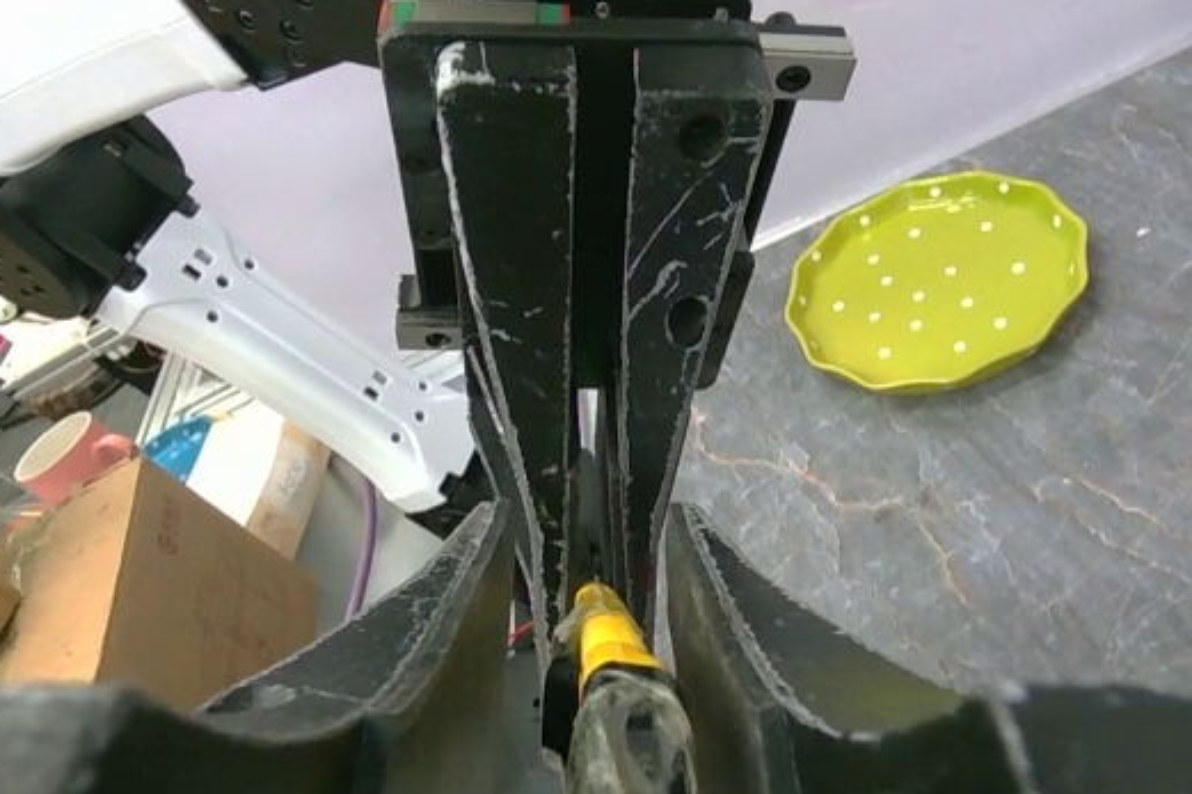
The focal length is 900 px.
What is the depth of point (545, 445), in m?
0.163
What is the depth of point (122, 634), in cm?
50.8
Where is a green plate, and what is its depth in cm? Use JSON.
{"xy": [943, 280], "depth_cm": 60.9}
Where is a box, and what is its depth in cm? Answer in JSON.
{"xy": [152, 591], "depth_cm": 54.8}
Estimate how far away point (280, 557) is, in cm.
69.3
